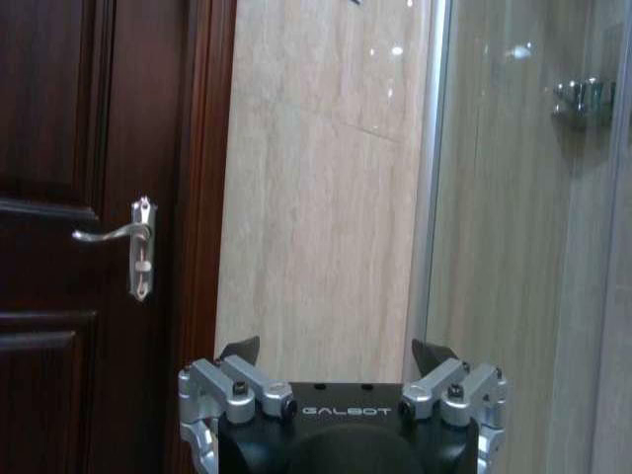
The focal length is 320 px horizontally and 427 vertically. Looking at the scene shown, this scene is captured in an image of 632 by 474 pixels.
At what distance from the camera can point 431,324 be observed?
0.821 m

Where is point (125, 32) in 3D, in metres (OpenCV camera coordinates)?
(-0.356, -0.290, 0.589)

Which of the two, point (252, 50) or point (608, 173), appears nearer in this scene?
point (252, 50)

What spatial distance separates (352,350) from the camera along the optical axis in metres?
0.755

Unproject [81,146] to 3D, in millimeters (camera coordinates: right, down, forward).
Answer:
(-420, -127, 566)

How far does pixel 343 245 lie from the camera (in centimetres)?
72.8

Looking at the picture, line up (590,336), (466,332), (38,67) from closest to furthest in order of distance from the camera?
(38,67) → (466,332) → (590,336)

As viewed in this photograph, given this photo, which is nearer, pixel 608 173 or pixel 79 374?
pixel 79 374

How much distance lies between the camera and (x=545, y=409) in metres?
1.212

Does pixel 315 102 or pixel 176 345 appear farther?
pixel 315 102

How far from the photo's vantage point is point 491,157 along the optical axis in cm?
92.3

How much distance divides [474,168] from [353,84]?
1.396 feet

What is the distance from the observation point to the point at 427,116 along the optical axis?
0.833m

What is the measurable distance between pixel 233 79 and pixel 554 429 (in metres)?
1.459

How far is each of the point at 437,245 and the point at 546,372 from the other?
2.531 feet

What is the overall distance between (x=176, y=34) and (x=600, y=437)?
1.599m

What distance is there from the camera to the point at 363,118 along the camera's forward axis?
2.435 feet

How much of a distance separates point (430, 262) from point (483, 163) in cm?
30.8

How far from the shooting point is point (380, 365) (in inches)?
31.58

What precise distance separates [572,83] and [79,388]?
1.638m

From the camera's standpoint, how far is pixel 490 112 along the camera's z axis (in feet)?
3.078

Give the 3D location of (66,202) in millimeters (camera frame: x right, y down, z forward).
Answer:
(-442, -52, 561)

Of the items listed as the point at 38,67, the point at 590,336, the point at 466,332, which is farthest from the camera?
the point at 590,336
